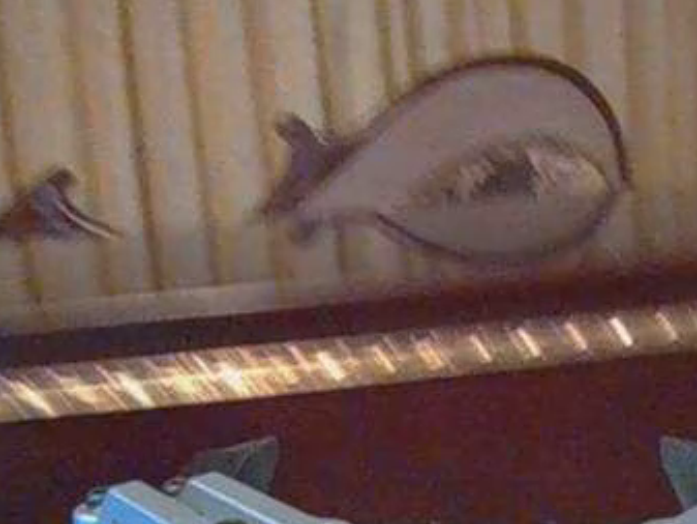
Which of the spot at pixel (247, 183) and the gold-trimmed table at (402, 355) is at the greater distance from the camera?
The spot at pixel (247, 183)
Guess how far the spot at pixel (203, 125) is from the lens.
247 cm
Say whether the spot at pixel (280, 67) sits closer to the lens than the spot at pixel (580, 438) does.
No
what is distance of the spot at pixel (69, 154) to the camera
247 cm
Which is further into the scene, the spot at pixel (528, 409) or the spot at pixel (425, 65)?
The spot at pixel (425, 65)
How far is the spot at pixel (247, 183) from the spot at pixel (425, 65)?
65 cm
